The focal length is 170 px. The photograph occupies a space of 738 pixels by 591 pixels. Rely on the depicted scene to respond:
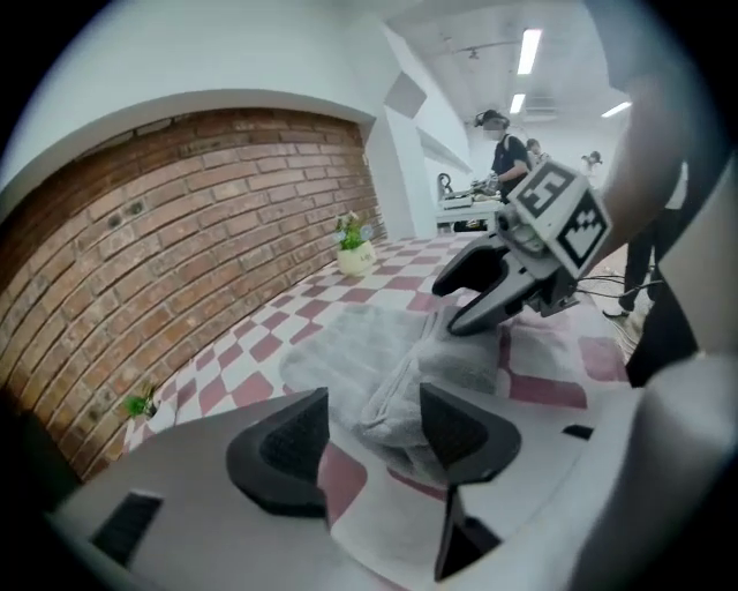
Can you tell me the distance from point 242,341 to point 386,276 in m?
0.407

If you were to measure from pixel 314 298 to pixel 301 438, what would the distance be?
0.426 m

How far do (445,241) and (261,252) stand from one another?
646 mm

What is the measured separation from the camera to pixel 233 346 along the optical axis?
1.173 ft

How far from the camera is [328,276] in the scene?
60.0cm

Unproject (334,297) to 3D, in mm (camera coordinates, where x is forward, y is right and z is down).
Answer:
(436, -97, -4)

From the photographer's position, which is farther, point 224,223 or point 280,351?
point 224,223

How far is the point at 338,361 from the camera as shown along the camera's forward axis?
0.225 meters

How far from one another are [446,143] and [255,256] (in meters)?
2.584

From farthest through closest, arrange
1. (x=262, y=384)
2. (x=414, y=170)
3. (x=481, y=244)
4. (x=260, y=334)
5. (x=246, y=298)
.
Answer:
(x=414, y=170) > (x=246, y=298) > (x=260, y=334) > (x=262, y=384) > (x=481, y=244)

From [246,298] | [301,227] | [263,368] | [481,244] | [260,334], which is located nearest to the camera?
[481,244]

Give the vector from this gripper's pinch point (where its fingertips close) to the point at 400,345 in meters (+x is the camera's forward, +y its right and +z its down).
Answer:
(0.115, 0.029, 0.009)

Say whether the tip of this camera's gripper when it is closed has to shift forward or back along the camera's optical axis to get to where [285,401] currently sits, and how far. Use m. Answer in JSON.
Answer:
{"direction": "back", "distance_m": 0.038}

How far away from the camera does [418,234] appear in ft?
3.321

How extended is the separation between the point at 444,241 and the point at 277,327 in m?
0.597

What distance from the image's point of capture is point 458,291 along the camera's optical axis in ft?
1.006

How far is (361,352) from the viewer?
0.232 metres

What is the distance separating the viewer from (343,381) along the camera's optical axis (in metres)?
0.197

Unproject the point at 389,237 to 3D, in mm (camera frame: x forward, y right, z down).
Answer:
(1091, 105, -401)

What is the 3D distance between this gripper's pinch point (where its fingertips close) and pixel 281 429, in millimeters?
72

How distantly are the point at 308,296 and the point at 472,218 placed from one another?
4.424 ft

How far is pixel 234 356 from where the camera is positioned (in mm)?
321

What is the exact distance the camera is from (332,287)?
0.490 m

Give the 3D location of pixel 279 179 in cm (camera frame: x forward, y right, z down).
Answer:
(52.5, -34.6, -44.3)

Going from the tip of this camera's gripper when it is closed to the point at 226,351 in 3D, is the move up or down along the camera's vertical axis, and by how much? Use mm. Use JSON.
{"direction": "down", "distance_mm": 77}

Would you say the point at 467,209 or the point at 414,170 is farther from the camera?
the point at 467,209

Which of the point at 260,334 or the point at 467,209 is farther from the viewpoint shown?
the point at 467,209
